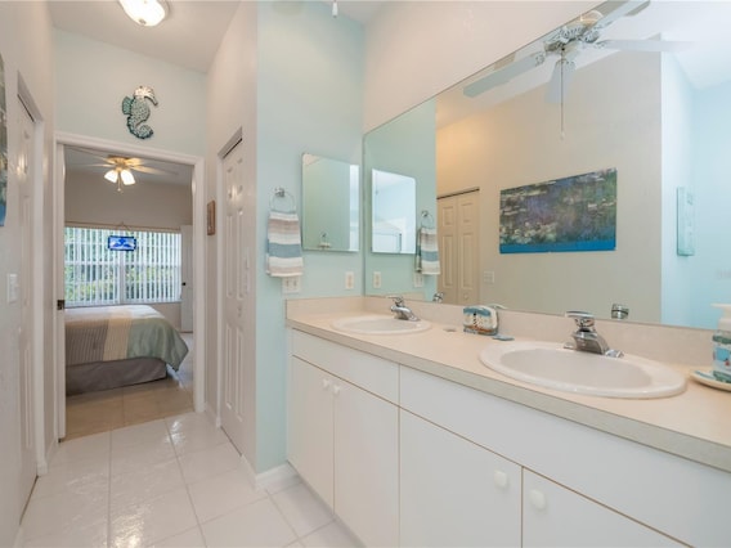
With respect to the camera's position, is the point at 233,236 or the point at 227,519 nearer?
the point at 227,519

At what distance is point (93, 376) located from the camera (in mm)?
2997

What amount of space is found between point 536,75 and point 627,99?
365 millimetres

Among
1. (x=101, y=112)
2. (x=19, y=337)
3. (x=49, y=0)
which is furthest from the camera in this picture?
(x=101, y=112)

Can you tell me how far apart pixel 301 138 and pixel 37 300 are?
1.78m

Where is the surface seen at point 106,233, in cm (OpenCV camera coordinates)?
(-451, -70, 548)

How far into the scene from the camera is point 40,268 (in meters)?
1.80

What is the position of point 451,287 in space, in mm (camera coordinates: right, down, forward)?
(433, 69, 1714)

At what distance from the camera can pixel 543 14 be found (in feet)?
4.22

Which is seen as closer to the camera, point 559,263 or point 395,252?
point 559,263

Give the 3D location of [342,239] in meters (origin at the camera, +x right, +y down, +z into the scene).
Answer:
(-0.15, -0.21, 2.06)

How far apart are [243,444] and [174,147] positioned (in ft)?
7.37

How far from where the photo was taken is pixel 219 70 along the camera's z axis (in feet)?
7.62

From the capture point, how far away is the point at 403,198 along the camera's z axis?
79.7 inches

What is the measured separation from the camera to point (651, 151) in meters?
1.08

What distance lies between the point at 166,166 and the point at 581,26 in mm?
5113

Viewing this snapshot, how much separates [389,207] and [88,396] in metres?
3.22

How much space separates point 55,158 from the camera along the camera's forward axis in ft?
7.00

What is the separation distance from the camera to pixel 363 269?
2168 millimetres

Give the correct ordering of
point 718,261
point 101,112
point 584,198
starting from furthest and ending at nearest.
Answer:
1. point 101,112
2. point 584,198
3. point 718,261

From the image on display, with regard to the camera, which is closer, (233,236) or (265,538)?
(265,538)

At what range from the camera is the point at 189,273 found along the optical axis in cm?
622

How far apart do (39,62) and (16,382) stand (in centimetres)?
167
